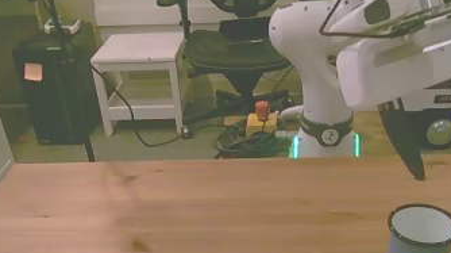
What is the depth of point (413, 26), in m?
0.590
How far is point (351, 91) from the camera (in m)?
0.591
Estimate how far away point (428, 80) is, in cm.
61.0
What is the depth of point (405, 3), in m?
0.573
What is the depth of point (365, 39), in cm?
57.3
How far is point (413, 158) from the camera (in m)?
0.615
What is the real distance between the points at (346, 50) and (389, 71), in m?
0.053
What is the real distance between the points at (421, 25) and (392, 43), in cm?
3.8
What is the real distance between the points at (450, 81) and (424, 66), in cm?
6.0
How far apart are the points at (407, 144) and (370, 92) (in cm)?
7.6
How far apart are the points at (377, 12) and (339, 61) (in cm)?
6.5
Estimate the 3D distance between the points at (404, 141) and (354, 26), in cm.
14.2
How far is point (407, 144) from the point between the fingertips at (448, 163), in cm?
6.9
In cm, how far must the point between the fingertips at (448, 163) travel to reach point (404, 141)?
7.2
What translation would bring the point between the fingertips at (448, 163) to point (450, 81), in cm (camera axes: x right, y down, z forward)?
0.4, -9.9, 0.6
